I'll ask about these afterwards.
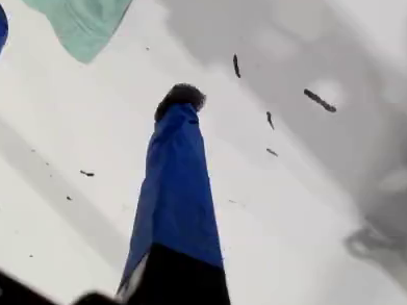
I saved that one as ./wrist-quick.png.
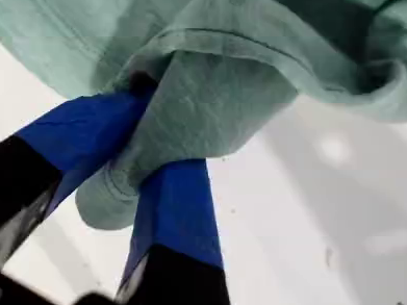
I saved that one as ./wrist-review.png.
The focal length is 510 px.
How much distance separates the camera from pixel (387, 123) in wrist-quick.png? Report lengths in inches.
8.1 in
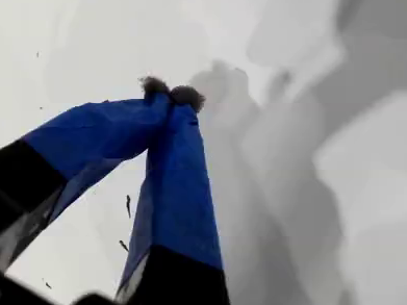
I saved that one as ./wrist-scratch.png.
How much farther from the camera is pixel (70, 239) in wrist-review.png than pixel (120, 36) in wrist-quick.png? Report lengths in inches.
3.9 in
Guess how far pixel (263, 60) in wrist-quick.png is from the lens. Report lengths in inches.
8.4 in
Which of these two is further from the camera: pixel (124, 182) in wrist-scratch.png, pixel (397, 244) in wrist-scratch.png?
pixel (124, 182) in wrist-scratch.png
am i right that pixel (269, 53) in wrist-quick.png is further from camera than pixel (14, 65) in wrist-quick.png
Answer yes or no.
no
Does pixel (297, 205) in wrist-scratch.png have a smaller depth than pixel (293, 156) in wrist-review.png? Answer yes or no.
yes
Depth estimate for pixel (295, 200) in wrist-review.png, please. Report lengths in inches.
9.5 in
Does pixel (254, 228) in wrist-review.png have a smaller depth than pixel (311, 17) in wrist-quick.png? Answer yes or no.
no
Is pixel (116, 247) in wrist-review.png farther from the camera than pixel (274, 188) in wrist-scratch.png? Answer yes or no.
yes
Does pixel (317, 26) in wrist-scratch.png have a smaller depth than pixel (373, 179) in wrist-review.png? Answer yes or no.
yes
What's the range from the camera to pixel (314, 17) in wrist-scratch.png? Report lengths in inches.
6.5 in
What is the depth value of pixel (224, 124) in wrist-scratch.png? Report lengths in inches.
7.2 in
